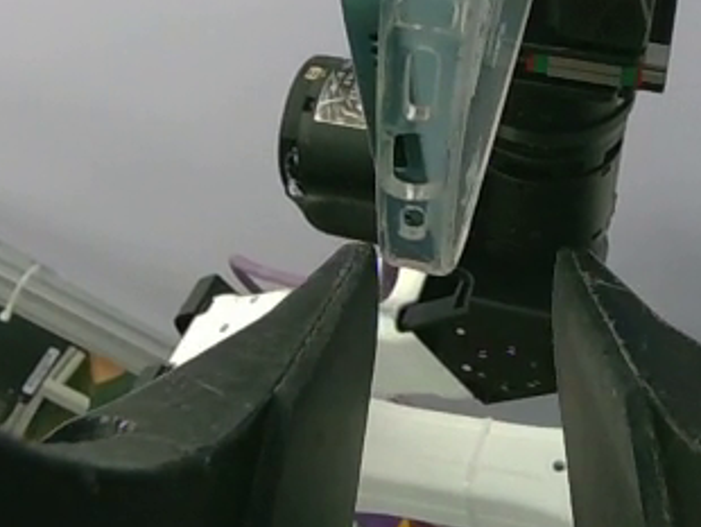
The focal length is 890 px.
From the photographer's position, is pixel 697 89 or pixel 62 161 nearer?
pixel 697 89

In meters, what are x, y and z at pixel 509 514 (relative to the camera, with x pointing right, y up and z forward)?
(0.084, -0.131, 0.476)

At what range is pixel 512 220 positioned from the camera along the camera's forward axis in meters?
0.306

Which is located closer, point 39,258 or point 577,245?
point 577,245

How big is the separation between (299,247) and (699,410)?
681mm

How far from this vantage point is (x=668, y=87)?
0.669 meters

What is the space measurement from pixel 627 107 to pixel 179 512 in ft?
0.813

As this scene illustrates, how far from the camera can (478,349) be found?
1.178 feet

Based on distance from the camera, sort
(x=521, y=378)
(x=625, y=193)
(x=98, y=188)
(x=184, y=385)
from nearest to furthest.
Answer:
(x=184, y=385) < (x=521, y=378) < (x=625, y=193) < (x=98, y=188)

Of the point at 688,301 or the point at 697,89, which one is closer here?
the point at 697,89

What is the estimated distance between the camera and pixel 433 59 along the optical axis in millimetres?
124

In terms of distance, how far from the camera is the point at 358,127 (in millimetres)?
317

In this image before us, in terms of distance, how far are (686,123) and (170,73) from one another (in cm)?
40.9

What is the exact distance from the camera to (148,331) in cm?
80.6

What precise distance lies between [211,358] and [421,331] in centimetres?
26.8

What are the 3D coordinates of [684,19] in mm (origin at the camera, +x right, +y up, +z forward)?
(256, 187, 644)

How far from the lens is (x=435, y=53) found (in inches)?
4.88

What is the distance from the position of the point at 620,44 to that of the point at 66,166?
0.620 m

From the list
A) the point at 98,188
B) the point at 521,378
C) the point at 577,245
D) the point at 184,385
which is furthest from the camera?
the point at 98,188

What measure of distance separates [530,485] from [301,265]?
34.1 centimetres

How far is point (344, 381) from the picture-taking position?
11.6cm

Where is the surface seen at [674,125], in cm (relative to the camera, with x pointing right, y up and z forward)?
(25.9, 10.9, 68.0)

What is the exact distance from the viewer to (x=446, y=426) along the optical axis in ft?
1.609
